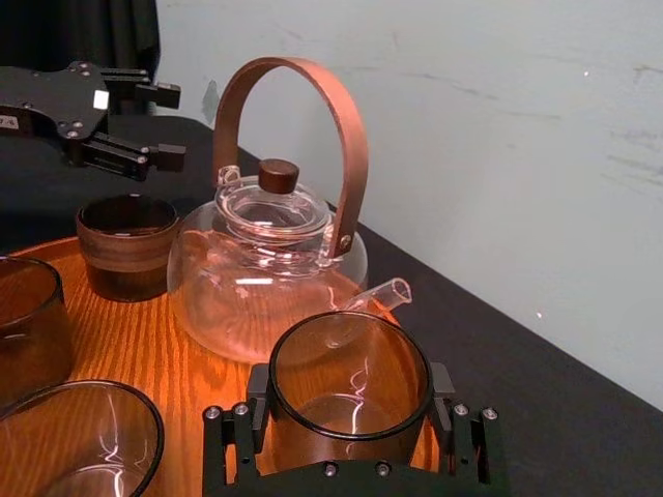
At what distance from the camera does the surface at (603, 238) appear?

About 32.5 cm

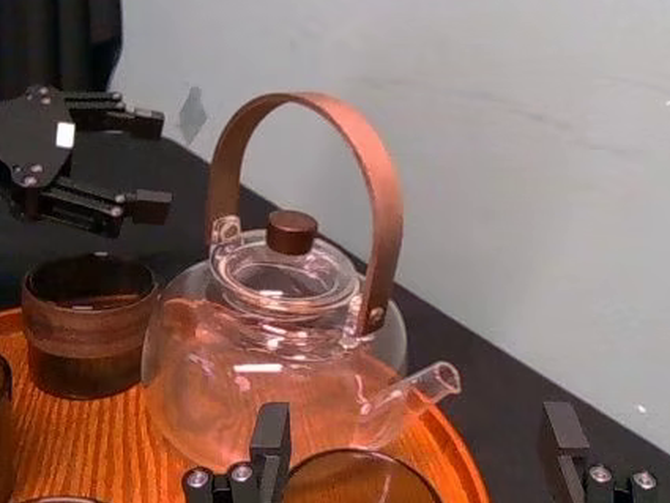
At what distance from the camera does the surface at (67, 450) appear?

About 32.6 cm

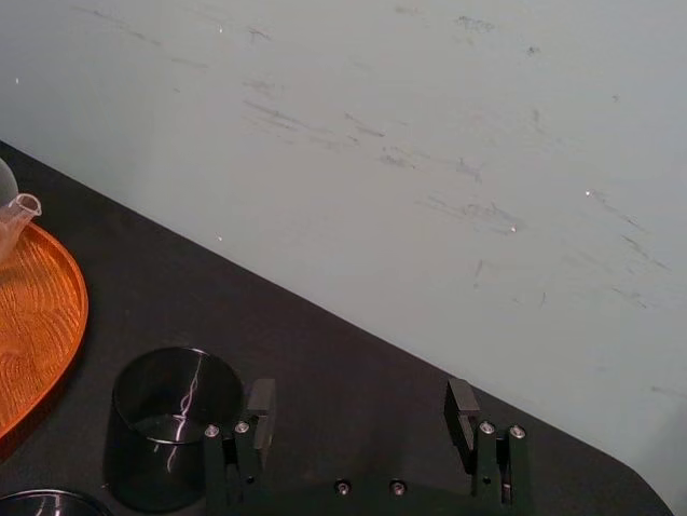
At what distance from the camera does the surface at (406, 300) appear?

About 42.4 cm

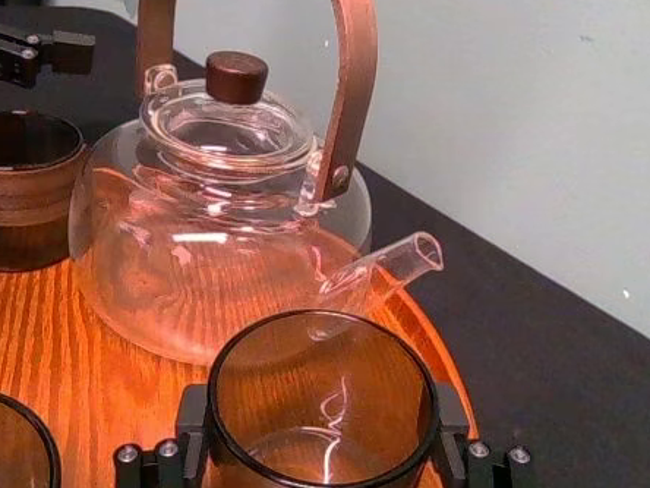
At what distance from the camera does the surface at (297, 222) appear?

About 23.7 cm

